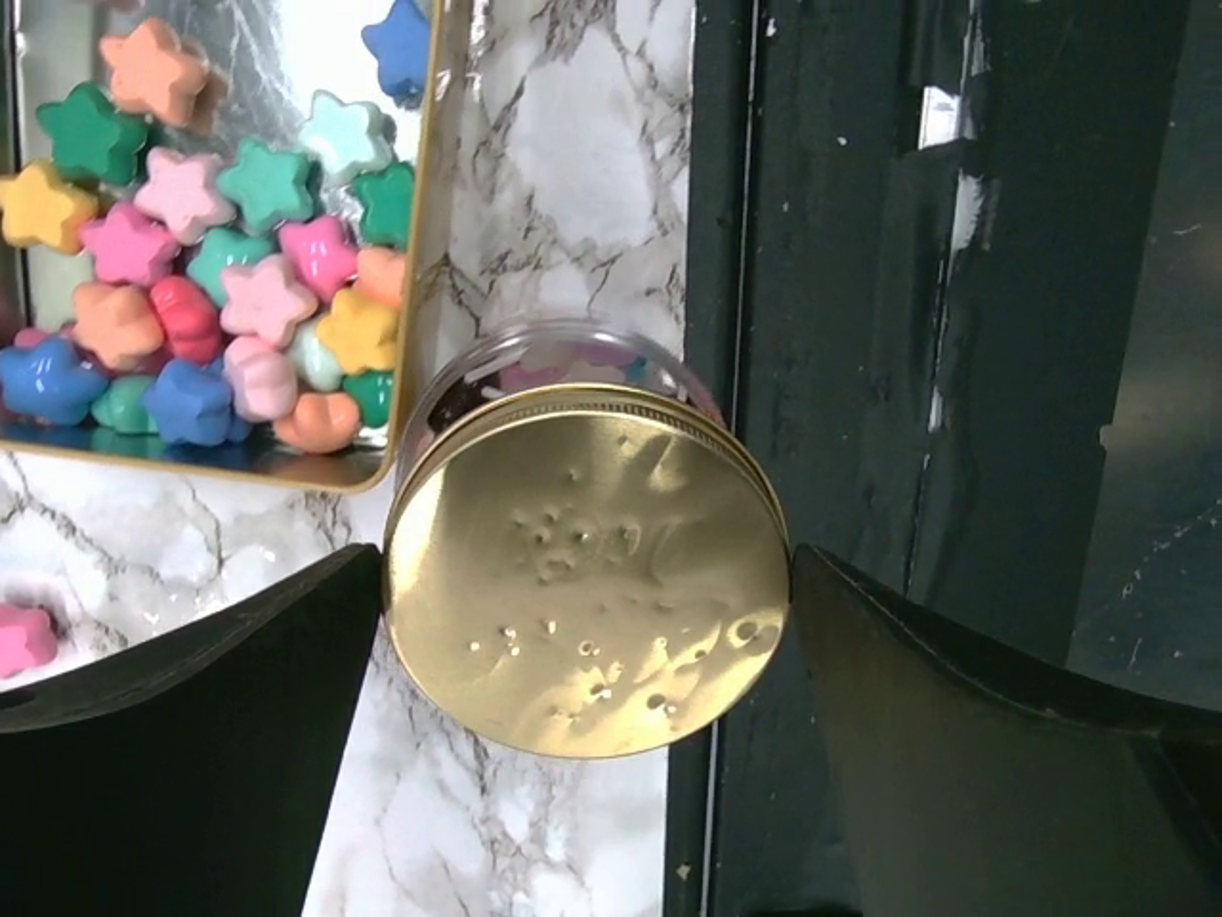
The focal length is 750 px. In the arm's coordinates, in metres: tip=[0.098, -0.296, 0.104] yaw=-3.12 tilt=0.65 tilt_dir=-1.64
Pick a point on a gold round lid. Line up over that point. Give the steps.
Gold round lid: at (587, 553)
Spot straight below the gripper: (584, 561)
Offset right in the picture ≈ 0.001 m
Offset up in the picture ≈ 0.006 m
Picture right, in the arm's axes = (cos(yaw), sin(yaw)) = (cos(-3.12), sin(-3.12)) = (-1.000, -0.022)
Picture up, in the arm's axes = (-sin(yaw), cos(yaw)) = (0.022, -1.000)
Move = offset right × picture right + offset up × picture up = 0.001 × (-1.000, -0.022) + 0.006 × (0.022, -1.000) = (-0.001, -0.006) m
Target = tip + move = (0.098, -0.296) + (-0.001, -0.006) = (0.097, -0.302) m
Distance to move = √((-0.001)² + (-0.006)²) = 0.006 m
Lined up to begin with (within 0.02 m)? 0.006 < 0.02, so yes
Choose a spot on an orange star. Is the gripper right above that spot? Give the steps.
Orange star: at (159, 81)
Spot straight below the gripper: (584, 561)
Offset right in the picture ≈ -0.102 m
Offset up in the picture ≈ 0.104 m
Picture right, in the arm's axes = (cos(yaw), sin(yaw)) = (cos(-3.12), sin(-3.12)) = (-1.000, -0.022)
Picture up, in the arm's axes = (-sin(yaw), cos(yaw)) = (0.022, -1.000)
Move = offset right × picture right + offset up × picture up = -0.102 × (-1.000, -0.022) + 0.104 × (0.022, -1.000) = (0.104, -0.102) m
Target = tip + move = (0.098, -0.296) + (0.104, -0.102) = (0.202, -0.398) m
Distance to move = √(0.104² + (-0.102)²) = 0.146 m
Lined up (within 0.02 m)? 0.146 ≥ 0.02, so no
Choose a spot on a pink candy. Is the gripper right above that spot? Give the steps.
Pink candy: at (27, 635)
Spot straight below the gripper: (584, 561)
Offset right in the picture ≈ -0.169 m
Offset up in the picture ≈ -0.048 m
Picture right, in the arm's axes = (cos(yaw), sin(yaw)) = (cos(-3.12), sin(-3.12)) = (-1.000, -0.022)
Picture up, in the arm's axes = (-sin(yaw), cos(yaw)) = (0.022, -1.000)
Move = offset right × picture right + offset up × picture up = -0.169 × (-1.000, -0.022) + (-0.048) × (0.022, -1.000) = (0.168, 0.052) m
Target = tip + move = (0.098, -0.296) + (0.168, 0.052) = (0.266, -0.244) m
Distance to move = √(0.168² + 0.052²) = 0.176 m
Lined up (within 0.02 m)? 0.176 ≥ 0.02, so no
